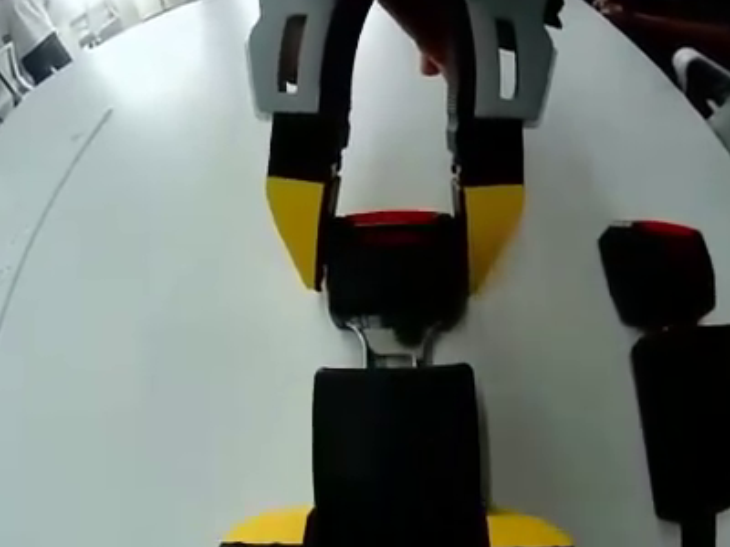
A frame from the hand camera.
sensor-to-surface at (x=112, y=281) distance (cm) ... 18
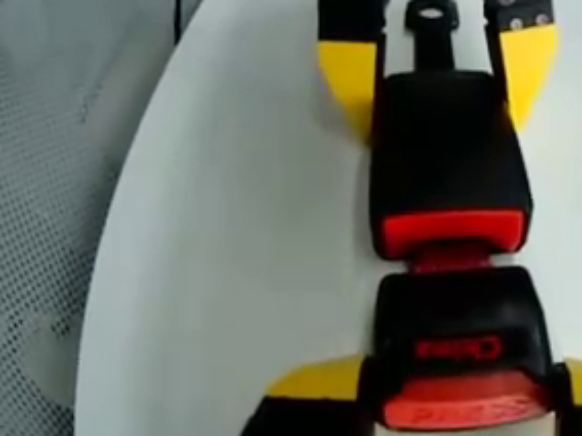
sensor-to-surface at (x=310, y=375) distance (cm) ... 10
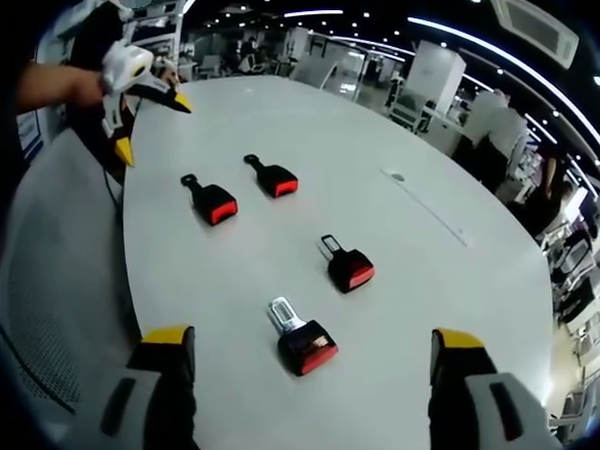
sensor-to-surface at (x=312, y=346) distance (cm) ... 19
